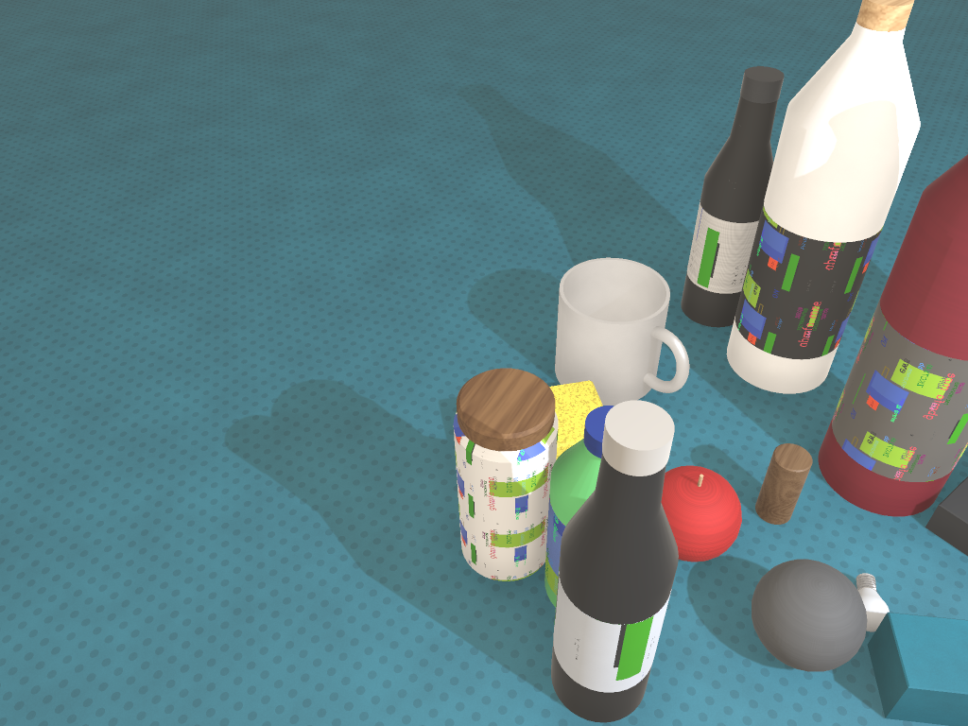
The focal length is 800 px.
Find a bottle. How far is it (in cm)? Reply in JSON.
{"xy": [826, 205], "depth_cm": 56.3}
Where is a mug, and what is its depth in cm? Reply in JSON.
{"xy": [615, 345], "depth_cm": 63.2}
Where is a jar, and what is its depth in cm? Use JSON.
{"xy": [505, 471], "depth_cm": 46.8}
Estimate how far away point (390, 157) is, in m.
1.01
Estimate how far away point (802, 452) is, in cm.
55.4
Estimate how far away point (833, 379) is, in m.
0.70
